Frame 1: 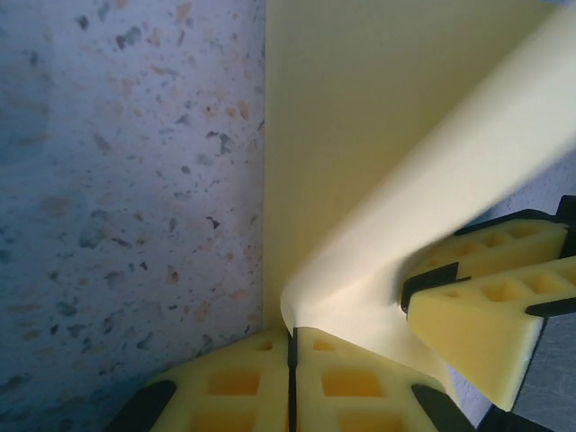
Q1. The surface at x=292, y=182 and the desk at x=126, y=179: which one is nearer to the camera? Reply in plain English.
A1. That would be the desk at x=126, y=179.

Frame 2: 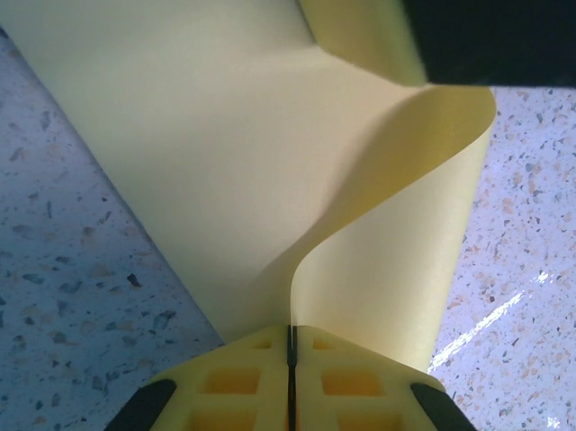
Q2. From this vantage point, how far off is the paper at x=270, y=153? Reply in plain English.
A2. Maybe 86 mm.

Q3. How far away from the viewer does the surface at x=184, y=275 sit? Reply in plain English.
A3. I'd say 84 mm.

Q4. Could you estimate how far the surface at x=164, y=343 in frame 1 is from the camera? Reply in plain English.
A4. I'd estimate 68 mm.

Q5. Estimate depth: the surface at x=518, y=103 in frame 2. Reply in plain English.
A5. 108 mm.

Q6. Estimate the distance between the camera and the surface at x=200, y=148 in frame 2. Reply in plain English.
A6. I'd estimate 82 mm.

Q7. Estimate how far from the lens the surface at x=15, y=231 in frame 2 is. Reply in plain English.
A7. The surface at x=15, y=231 in frame 2 sits about 73 mm away.

